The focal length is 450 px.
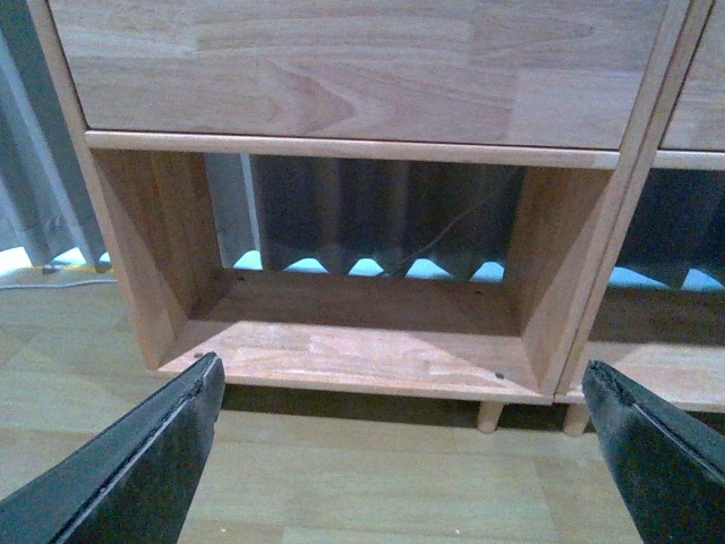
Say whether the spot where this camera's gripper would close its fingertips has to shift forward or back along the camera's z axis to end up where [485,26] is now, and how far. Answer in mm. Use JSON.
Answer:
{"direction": "forward", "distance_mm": 276}

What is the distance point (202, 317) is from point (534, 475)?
0.576 m

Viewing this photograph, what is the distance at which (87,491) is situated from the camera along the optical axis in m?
0.062

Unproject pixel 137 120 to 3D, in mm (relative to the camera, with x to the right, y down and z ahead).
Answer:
(-223, -157, 446)

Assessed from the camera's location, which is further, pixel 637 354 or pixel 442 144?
pixel 637 354

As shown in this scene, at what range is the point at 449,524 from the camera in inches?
23.91

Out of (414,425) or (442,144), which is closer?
(442,144)

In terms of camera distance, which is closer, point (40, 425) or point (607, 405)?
point (607, 405)

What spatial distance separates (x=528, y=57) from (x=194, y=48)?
30.0cm

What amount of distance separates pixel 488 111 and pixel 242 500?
587mm

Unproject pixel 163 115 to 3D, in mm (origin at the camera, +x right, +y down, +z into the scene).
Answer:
(-196, -161, 443)

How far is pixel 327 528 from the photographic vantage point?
59.9cm

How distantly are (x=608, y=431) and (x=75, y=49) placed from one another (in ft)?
1.700

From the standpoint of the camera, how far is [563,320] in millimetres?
572

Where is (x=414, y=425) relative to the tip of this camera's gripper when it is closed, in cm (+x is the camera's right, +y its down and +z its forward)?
(7.7, 22.2, 64.8)

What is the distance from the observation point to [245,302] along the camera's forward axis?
794 millimetres

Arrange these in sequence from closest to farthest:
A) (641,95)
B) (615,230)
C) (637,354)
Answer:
1. (641,95)
2. (615,230)
3. (637,354)

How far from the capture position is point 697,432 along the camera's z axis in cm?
7.6

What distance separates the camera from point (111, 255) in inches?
21.36

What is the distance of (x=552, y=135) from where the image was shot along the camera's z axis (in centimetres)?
42.3

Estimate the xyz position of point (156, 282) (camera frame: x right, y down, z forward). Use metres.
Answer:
(-0.294, 0.006, 0.646)

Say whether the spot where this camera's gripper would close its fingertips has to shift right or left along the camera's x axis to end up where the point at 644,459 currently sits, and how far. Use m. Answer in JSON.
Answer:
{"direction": "right", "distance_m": 0.043}

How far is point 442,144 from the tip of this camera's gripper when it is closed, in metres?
0.373

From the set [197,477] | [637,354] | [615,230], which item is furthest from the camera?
[637,354]

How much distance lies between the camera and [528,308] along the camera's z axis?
698 millimetres

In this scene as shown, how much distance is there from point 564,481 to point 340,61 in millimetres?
650

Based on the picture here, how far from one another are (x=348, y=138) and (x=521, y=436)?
56.1 centimetres
